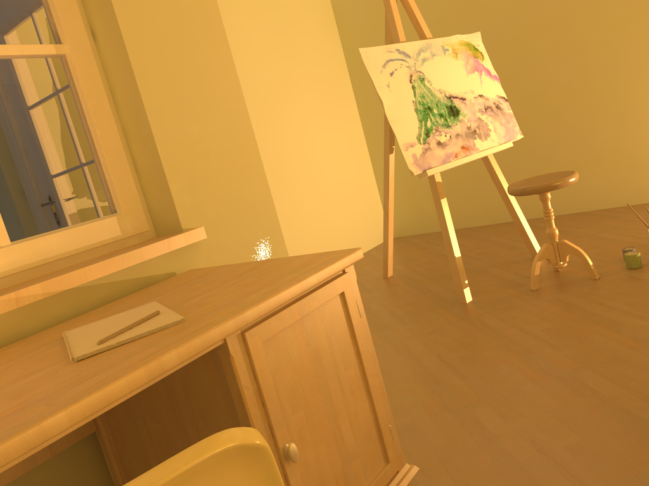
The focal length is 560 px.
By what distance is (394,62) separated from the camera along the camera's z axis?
3.04 m

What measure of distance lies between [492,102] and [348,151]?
187cm

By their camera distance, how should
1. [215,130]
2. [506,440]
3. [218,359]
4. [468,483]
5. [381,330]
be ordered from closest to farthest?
1. [218,359]
2. [468,483]
3. [506,440]
4. [215,130]
5. [381,330]

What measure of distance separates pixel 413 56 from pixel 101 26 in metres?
1.84

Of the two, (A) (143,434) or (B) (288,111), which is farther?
(B) (288,111)

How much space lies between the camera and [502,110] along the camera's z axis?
3.47 m

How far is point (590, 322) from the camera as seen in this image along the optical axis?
7.73 ft

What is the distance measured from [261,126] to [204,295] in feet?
10.2

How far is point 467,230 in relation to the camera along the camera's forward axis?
4.91 meters

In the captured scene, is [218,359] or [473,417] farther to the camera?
[473,417]

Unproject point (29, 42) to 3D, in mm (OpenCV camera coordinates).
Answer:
(-879, -600, 1675)

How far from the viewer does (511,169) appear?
4.64 m

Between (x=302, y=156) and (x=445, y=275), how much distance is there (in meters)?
1.63

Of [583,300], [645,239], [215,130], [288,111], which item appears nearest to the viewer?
[215,130]

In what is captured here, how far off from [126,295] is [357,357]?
74cm

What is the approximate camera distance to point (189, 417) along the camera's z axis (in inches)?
48.7

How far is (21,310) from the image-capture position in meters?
1.43

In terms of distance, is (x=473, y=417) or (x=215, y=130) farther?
(x=215, y=130)

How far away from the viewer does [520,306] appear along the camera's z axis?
2.75 meters

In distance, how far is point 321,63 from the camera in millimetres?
4934

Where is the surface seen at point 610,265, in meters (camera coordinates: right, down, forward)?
(1.52, 0.12, 3.00)

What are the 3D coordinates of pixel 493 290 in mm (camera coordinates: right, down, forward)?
(934, 261, 3108)

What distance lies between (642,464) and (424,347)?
1197 mm
